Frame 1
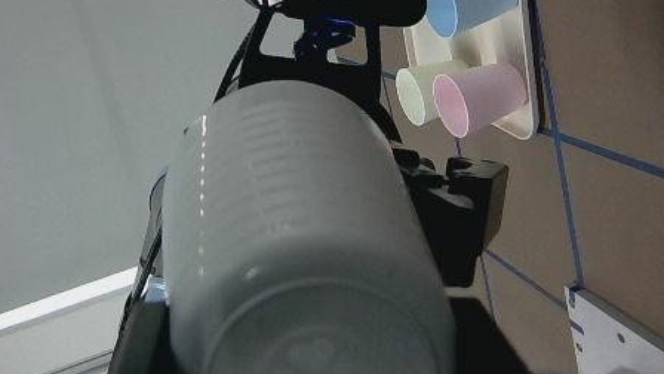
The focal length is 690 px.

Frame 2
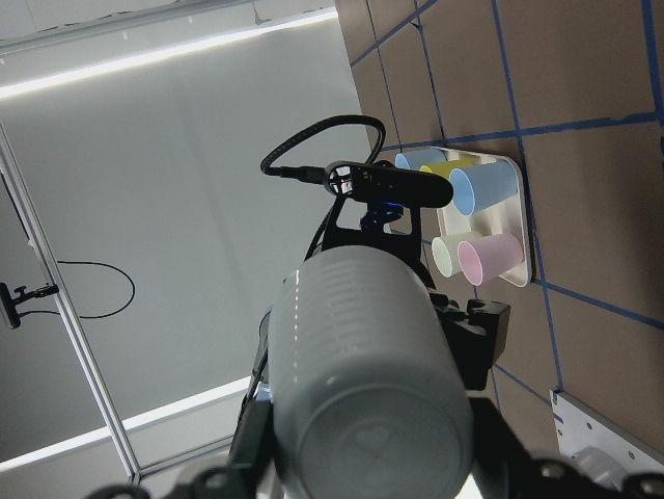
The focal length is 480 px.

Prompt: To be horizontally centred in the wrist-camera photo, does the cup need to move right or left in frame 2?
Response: left

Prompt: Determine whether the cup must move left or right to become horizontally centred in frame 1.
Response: left

